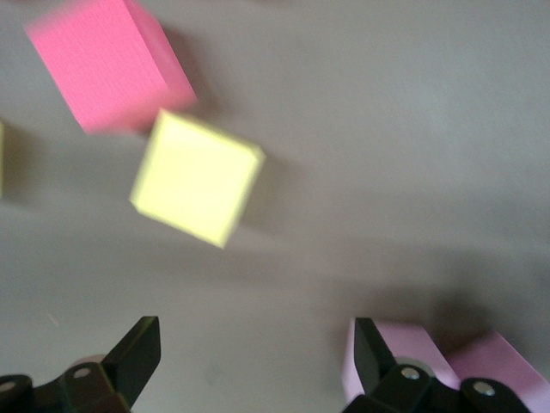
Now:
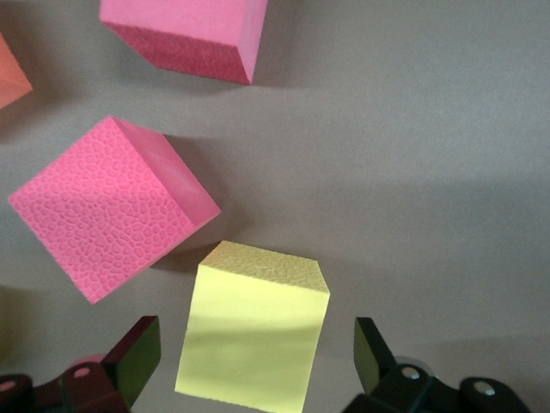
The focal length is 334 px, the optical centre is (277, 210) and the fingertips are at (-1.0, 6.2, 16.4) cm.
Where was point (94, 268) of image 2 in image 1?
[87, 99]
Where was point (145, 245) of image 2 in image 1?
[126, 88]
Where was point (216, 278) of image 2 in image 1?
[176, 126]
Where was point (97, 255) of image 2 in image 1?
[89, 91]
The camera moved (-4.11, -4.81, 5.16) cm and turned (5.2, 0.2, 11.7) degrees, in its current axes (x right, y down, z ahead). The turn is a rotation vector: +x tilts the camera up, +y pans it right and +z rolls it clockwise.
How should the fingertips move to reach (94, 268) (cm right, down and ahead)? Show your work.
Same point in image 1: (87, 99)
Lens distortion: small
Without the rotation = (87, 99) rotated by (-5.2, -0.2, -11.7) degrees = (74, 171)
Parallax in y = 171 - 268 = -97 px
Pixels from centre = 171 - 210 = -39 px
Depth = (focal length · move down - pixels from centre · move ahead) / parallax = (334 · (-4.81) - (-39) · 5.16) / (-97) = (-1606.54 - (-201.24)) / (-97) = -1405.3 / (-97) = 14.5 cm
Right of the camera = (x - centre x) · depth / focal length = (94 - 277) · 14.5 / 334 = -7.9 cm
Down from the camera = (y - centre y) · depth / focal length = (268 - 210) · 14.5 / 334 = 2.5 cm
From the fingertips = (right, down, depth) - fingertips = (-7.9, 2.5, 14.5) - (-1.0, 6.2, 16.4) = (-6.9, -3.7, -1.9) cm
Between the fingers? no
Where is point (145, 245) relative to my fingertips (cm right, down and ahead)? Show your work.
Same point in image 1: (126, 88)
Lens distortion: small
Without the rotation = (126, 88) rotated by (-5.2, -0.2, -11.7) degrees = (110, 153)
Parallax in y = 153 - 245 = -92 px
Pixels from centre = 153 - 210 = -57 px
Depth = (focal length · move down - pixels from centre · move ahead) / parallax = (334 · (-4.81) - (-57) · 5.16) / (-92) = (-1606.54 - (-294.12)) / (-92) = -1312.42 / (-92) = 14.3 cm
Right of the camera = (x - centre x) · depth / focal length = (145 - 277) · 14.3 / 334 = -5.7 cm
Down from the camera = (y - centre y) · depth / focal length = (245 - 210) · 14.3 / 334 = 1.5 cm
From the fingertips = (right, down, depth) - fingertips = (-5.7, 1.5, 14.3) - (-1.0, 6.2, 16.4) = (-4.7, -4.7, -2.1) cm
Between the fingers? no
